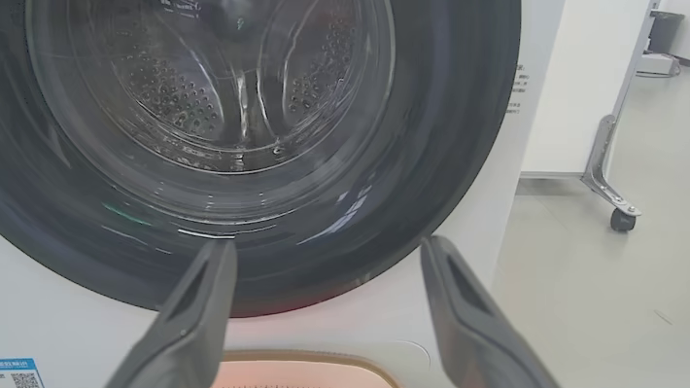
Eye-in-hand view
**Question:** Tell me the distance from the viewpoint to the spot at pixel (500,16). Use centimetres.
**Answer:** The spot at pixel (500,16) sits about 36.9 centimetres away.

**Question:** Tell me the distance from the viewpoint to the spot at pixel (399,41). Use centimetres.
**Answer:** The spot at pixel (399,41) sits about 39.5 centimetres away.

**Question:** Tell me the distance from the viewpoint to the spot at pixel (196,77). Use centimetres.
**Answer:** The spot at pixel (196,77) sits about 44.3 centimetres away.

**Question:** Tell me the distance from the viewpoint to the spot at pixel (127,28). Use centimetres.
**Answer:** The spot at pixel (127,28) sits about 41.3 centimetres away.

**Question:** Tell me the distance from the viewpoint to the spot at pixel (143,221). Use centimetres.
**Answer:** The spot at pixel (143,221) sits about 43.6 centimetres away.

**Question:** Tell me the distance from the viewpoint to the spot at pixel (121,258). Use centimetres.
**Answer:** The spot at pixel (121,258) sits about 43.3 centimetres away.

